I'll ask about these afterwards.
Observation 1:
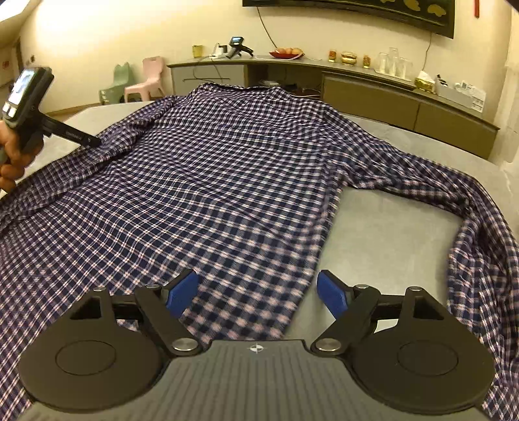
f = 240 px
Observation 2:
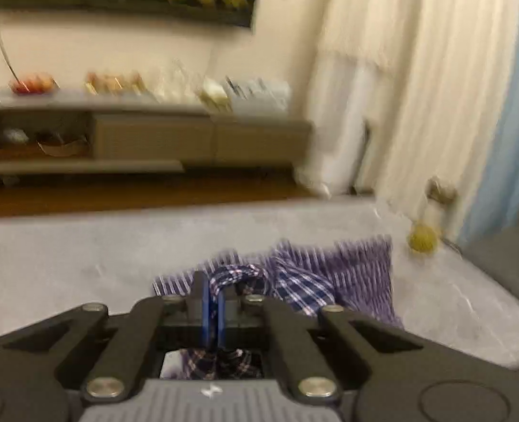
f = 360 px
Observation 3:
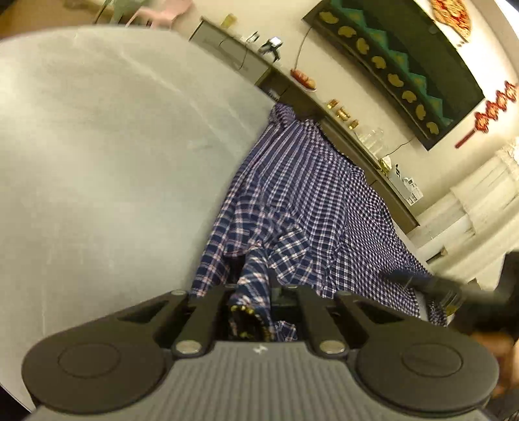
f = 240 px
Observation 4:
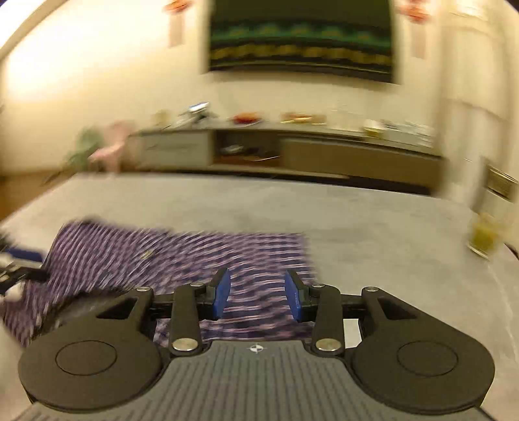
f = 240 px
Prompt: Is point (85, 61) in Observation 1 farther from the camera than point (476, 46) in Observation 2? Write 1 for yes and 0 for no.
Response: 1

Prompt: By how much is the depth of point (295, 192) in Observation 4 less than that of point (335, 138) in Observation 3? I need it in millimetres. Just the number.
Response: 983

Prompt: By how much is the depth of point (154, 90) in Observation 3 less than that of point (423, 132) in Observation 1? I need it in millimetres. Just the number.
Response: 854

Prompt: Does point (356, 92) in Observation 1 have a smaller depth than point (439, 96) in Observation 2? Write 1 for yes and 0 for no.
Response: 1

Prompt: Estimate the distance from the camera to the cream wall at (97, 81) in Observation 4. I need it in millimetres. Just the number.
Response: 1788

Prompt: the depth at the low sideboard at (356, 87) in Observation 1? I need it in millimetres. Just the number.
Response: 1142

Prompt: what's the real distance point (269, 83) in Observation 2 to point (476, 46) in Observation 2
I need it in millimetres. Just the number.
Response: 1258

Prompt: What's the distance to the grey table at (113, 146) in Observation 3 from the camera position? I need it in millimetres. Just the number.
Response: 176

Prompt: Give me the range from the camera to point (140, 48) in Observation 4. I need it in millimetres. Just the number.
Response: 1611

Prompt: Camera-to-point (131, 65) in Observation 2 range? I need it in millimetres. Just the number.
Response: 1674

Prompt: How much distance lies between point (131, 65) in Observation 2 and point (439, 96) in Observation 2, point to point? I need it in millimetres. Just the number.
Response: 1682

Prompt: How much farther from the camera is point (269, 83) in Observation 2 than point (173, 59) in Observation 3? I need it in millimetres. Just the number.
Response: 1707

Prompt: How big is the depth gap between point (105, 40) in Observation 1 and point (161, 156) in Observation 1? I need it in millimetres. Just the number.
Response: 1439

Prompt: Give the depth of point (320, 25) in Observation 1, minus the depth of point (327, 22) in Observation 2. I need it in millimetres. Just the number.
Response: -624

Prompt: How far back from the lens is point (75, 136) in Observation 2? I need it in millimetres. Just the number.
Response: 1555

